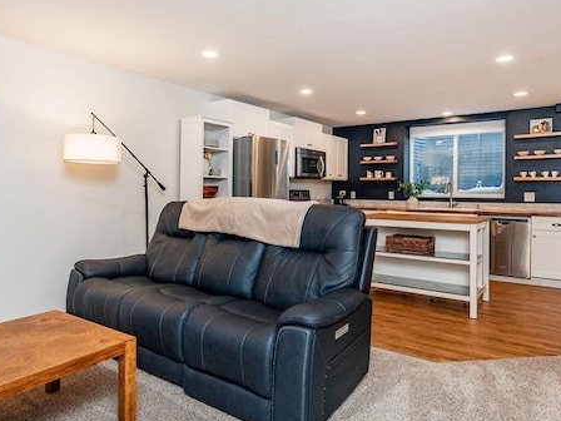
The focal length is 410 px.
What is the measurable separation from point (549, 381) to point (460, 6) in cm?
236

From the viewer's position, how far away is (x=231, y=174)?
15.5ft

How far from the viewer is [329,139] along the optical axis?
6621 mm

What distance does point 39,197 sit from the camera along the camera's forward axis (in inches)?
132

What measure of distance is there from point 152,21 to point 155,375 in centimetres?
233

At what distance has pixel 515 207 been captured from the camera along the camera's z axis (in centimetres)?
570

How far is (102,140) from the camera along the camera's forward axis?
128 inches

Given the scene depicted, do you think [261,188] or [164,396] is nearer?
[164,396]

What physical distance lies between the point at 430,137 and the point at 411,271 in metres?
3.05

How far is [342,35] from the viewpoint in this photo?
3.01 metres

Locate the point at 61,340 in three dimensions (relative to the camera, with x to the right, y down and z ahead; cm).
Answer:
(-103, 61, 193)

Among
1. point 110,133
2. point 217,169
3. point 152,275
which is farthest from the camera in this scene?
point 217,169

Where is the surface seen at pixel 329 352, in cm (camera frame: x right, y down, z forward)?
(24, 67, 193)

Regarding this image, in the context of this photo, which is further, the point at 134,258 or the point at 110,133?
the point at 110,133

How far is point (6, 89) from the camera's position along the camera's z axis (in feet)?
10.4

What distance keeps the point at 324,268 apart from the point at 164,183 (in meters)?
2.61

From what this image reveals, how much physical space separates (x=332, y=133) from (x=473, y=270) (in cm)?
421

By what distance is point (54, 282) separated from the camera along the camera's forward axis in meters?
3.48

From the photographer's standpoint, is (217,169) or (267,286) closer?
(267,286)

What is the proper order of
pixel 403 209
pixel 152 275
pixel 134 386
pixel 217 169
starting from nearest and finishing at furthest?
pixel 134 386 → pixel 152 275 → pixel 217 169 → pixel 403 209

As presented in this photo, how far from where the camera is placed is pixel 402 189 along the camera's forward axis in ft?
21.9

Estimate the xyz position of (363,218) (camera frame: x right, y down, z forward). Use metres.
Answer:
(0.50, 0.05, 2.46)

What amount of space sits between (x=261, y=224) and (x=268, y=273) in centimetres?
35
